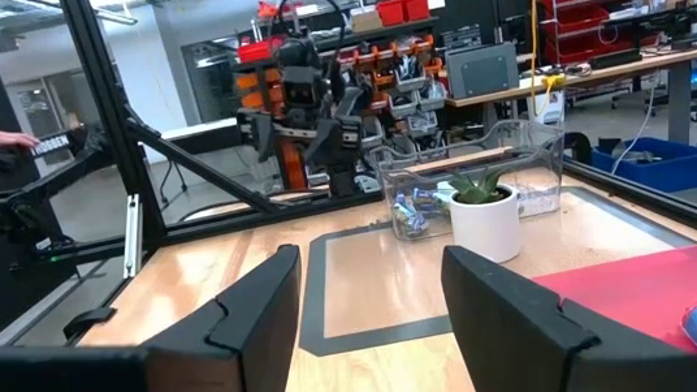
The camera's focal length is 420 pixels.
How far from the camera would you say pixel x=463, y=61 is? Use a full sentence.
From where the picture was taken, pixel x=463, y=61 is about 88.4 inches away.
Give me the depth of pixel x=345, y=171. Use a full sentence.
As far as I can tell, pixel x=345, y=171 is 30.0 inches from the camera.
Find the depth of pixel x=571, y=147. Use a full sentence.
The z-distance from the camera to pixel x=571, y=147 is 30.6 inches.
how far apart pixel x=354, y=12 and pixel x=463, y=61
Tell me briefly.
Straight-line distance, pixel x=354, y=12 to pixel x=463, y=61: 25.0 inches.
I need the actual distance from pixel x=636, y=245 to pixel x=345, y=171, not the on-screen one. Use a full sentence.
The vector from pixel x=636, y=245 to pixel x=345, y=171 has a length of 17.6 inches.
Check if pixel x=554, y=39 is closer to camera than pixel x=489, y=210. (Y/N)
N
